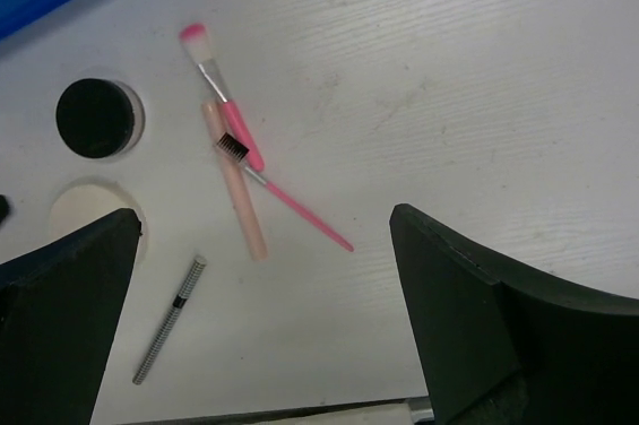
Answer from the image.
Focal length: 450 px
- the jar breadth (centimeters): 6.6
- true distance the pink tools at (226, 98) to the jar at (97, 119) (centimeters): 9.8
